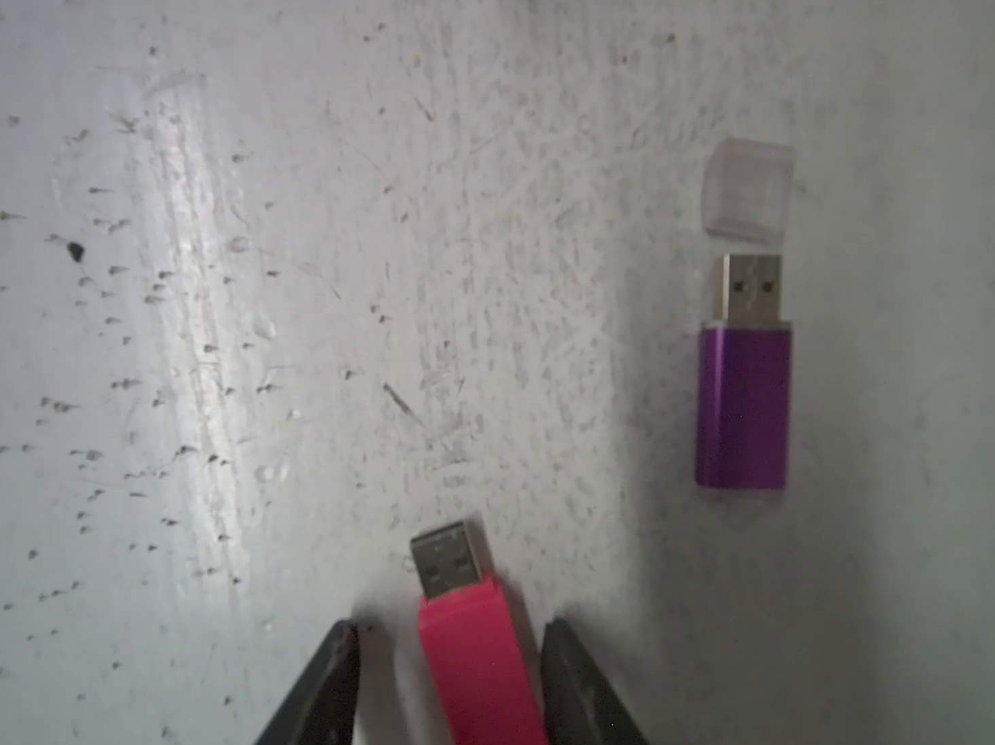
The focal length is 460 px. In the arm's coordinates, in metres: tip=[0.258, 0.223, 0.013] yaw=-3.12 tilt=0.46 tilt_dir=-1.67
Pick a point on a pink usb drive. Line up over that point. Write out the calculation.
Pink usb drive: at (475, 658)
Going straight down, the gripper lands at: (454, 645)
Error right in the image ≈ 0.004 m
Error up in the image ≈ 0.000 m
Image right, in the arm's axes = (cos(yaw), sin(yaw)) = (cos(-3.12), sin(-3.12)) = (-1.000, -0.022)
Image up, in the arm's axes = (-sin(yaw), cos(yaw)) = (0.022, -1.000)
Move = error right · image right + error up · image up = 0.004 · (-1.000, -0.022) + 0.000 · (0.022, -1.000) = (-0.004, 0.000) m
New position = tip + move = (0.258, 0.223) + (-0.004, 0.000) = (0.254, 0.223) m
Distance to move = √((-0.004)² + 0.000²) = 0.004 m
Lined up before moving (within 0.02 m)? 0.004 < 0.02, so yes
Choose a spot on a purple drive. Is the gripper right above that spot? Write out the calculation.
Purple drive: at (742, 404)
Going straight down, the gripper lands at: (454, 645)
Error right in the image ≈ 0.058 m
Error up in the image ≈ 0.047 m
Image right, in the arm's axes = (cos(yaw), sin(yaw)) = (cos(-3.12), sin(-3.12)) = (-1.000, -0.022)
Image up, in the arm's axes = (-sin(yaw), cos(yaw)) = (0.022, -1.000)
Move = error right · image right + error up · image up = 0.058 · (-1.000, -0.022) + 0.047 · (0.022, -1.000) = (-0.057, -0.048) m
New position = tip + move = (0.258, 0.223) + (-0.057, -0.048) = (0.201, 0.175) m
Distance to move = √((-0.057)² + (-0.048)²) = 0.075 m
Lined up (within 0.02 m)? 0.075 ≥ 0.02, so no
